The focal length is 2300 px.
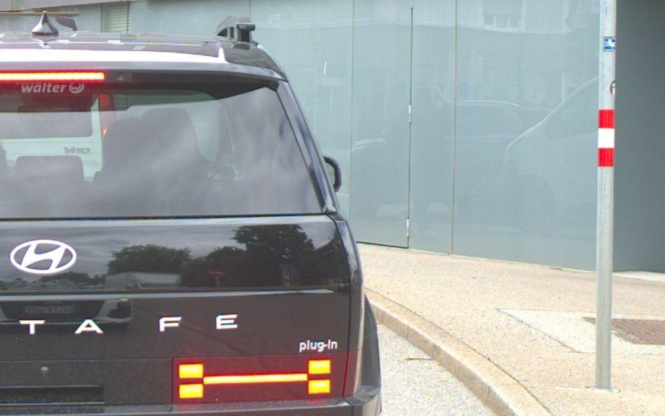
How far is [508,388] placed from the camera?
11321mm

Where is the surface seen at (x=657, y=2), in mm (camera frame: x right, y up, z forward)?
(2919, 1836, 20831)

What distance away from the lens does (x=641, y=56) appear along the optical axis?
20.8m

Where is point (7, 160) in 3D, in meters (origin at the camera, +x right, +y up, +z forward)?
(-1.10, 0.16, 7.76)

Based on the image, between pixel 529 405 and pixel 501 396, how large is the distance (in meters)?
0.53

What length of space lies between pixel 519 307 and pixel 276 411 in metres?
10.3

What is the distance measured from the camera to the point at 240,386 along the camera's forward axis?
5850 millimetres

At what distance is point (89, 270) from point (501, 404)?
5958 millimetres

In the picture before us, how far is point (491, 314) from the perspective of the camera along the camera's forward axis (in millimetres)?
15256

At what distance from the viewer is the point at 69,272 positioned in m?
5.91

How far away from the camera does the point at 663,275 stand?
68.6ft

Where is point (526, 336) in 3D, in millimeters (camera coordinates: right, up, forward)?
(1160, -765, 13907)

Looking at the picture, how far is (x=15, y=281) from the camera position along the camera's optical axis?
558cm

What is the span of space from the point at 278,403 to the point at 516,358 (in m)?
6.89

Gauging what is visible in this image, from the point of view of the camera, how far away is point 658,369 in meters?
12.5

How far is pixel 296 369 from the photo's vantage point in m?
5.94
